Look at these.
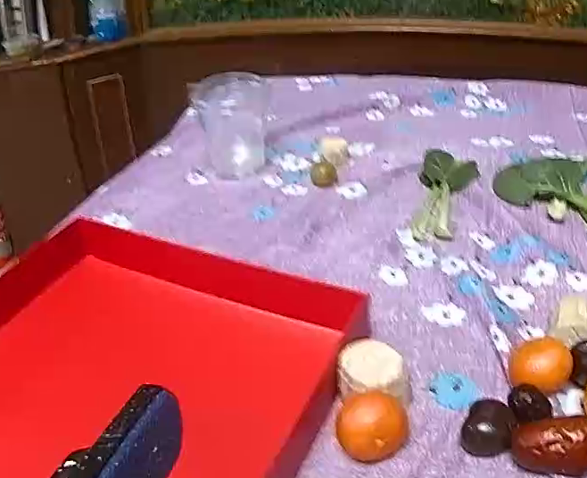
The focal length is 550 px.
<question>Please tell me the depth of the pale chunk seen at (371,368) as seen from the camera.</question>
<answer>Approximately 10.2 in.</answer>
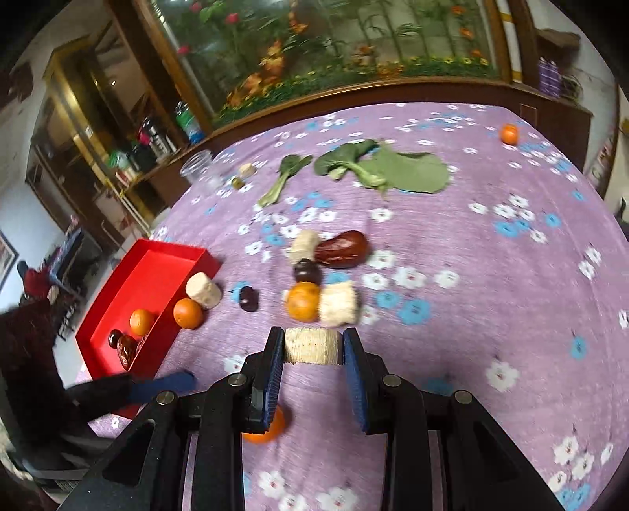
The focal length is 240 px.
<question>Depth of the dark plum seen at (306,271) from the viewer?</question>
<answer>Approximately 8.3 in.</answer>
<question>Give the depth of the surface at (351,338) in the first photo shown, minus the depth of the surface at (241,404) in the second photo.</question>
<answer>8.6 in.</answer>
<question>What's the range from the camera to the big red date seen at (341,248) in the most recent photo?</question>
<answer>Approximately 8.2 in.</answer>
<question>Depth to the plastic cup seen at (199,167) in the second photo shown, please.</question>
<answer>Approximately 16.5 in.</answer>
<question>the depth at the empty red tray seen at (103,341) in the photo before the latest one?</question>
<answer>Approximately 12.8 in.</answer>
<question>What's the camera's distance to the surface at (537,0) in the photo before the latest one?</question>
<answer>Approximately 47.9 in.</answer>
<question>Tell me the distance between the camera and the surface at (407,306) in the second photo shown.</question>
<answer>Approximately 7.1 in.</answer>
